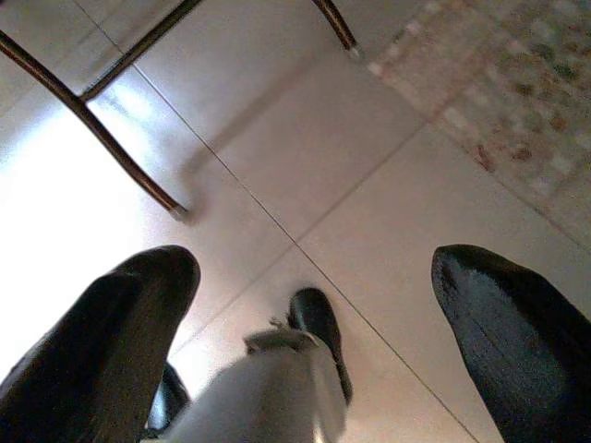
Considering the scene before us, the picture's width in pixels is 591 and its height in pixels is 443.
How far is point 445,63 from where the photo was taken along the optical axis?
667mm

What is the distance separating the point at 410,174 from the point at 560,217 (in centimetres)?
25.2

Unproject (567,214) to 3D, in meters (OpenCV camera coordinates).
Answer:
(0.452, -0.004, 0.615)

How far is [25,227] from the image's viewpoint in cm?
71.0

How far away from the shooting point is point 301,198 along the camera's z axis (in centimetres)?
65.6

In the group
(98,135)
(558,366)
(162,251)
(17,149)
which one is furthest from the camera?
(17,149)

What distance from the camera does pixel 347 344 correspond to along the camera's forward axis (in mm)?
618

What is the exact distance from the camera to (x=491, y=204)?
63.0cm

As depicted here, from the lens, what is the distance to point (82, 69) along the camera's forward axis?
28.50 inches

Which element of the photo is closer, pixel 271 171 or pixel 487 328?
pixel 487 328

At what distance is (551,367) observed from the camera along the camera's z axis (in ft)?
0.198

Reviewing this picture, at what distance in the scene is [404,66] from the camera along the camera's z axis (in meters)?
0.673

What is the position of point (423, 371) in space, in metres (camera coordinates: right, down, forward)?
(0.208, 0.249, 0.601)

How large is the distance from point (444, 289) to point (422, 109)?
0.633m

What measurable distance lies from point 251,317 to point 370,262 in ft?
0.733

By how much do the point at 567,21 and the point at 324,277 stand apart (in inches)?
23.97

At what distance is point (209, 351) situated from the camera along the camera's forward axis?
2.107ft

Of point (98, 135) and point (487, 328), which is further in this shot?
point (98, 135)

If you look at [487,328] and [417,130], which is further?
[417,130]

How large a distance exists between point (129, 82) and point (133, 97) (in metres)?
0.030

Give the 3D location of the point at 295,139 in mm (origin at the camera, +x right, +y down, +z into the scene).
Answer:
(2, -137, 668)

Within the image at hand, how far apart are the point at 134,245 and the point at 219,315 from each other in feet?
0.658

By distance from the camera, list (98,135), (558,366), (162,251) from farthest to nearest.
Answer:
(98,135)
(162,251)
(558,366)
